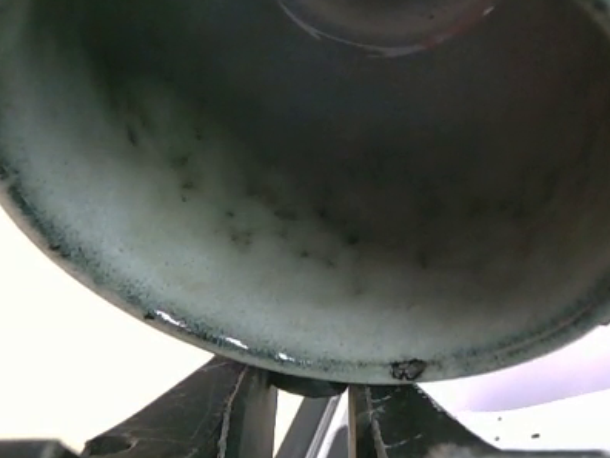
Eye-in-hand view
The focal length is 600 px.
- Between pixel <119, 73> and pixel <140, 457>, which is nearer the lens?
- pixel <140, 457>
- Judging from the image, how far is pixel <131, 431> from pixel <119, 73>?
- 0.055 meters
- Not the pixel distance, the real one: how far is pixel <573, 113> from pixel <321, 23>?
- 0.053 meters
